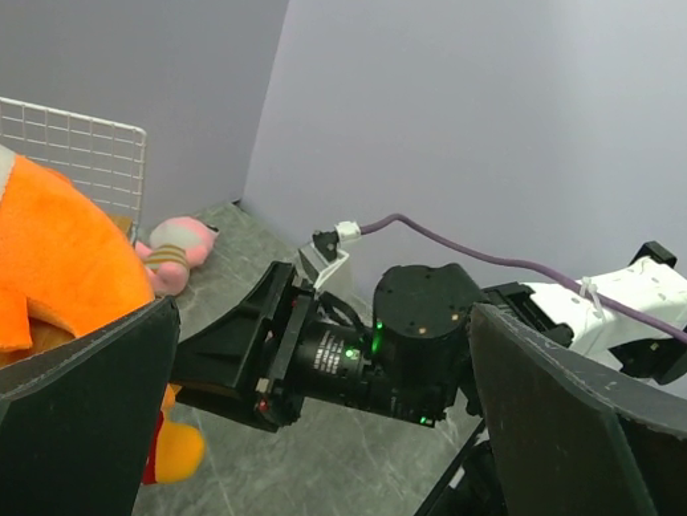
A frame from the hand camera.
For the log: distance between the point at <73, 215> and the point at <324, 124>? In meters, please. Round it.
Around 0.80 meters.
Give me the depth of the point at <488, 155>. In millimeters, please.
Looks like 841 millimeters.
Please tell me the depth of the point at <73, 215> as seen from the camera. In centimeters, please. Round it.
Looks like 25 centimeters.
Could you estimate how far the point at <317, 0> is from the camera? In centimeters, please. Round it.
Somewhere near 93 centimeters.
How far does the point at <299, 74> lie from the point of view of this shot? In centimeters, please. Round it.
Around 100 centimeters.
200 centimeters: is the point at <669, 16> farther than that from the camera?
no
